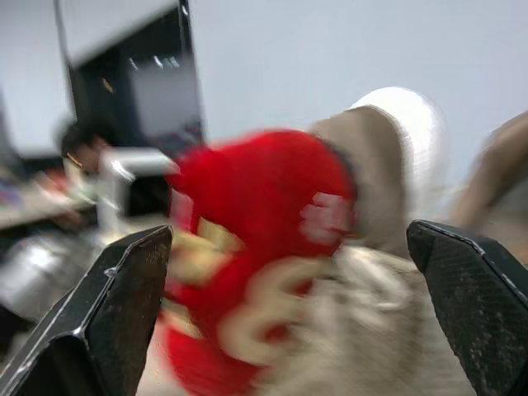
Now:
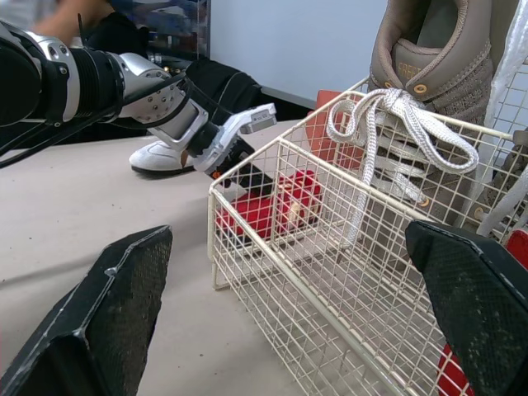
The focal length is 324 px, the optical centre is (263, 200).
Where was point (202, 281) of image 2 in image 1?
out of view
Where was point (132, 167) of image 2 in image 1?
hidden
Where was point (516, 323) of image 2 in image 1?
on the gripper
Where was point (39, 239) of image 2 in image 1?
out of view
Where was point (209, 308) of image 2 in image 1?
out of view
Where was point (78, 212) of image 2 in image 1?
hidden
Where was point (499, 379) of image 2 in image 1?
on the gripper
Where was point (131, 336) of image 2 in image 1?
on the gripper
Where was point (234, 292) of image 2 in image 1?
out of view
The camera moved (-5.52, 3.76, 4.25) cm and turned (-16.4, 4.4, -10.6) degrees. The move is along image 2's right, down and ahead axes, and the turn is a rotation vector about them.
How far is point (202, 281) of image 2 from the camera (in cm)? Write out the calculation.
Match in image 1: out of view, so can't triangulate
Depth: about 30.9 cm
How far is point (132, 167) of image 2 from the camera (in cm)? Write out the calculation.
Match in image 1: hidden, so can't triangulate
Depth: about 50.2 cm
